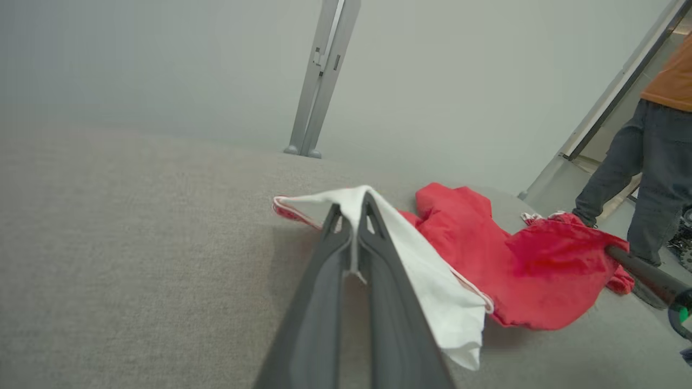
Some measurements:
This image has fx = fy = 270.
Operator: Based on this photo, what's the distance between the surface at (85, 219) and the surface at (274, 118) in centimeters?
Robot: 50.9 cm or so.
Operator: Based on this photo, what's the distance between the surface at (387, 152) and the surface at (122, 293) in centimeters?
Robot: 73.4 cm or so.
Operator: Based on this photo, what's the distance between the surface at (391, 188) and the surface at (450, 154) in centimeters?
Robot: 55.7 cm or so.
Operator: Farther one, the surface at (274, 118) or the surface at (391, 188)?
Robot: That would be the surface at (274, 118).
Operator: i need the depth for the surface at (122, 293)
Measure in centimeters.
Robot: I'd say 17.9 cm.
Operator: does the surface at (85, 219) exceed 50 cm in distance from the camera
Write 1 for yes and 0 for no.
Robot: 0
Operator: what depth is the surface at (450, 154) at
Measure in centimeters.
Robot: Somewhere near 90.0 cm.
